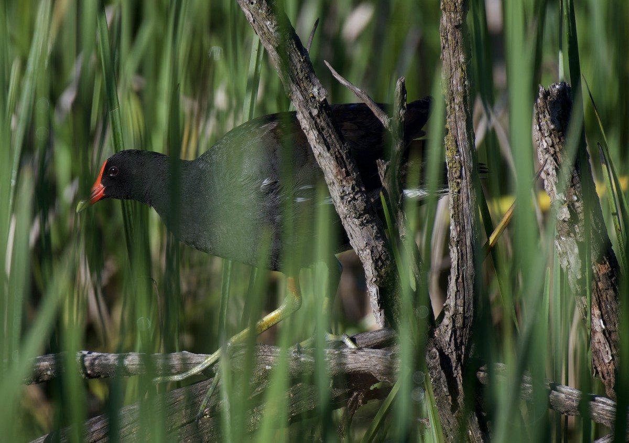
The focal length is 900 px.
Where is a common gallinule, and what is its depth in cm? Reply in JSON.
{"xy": [253, 188], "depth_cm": 84.8}
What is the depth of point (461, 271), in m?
0.63
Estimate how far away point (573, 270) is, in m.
0.68
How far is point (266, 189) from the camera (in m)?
0.84
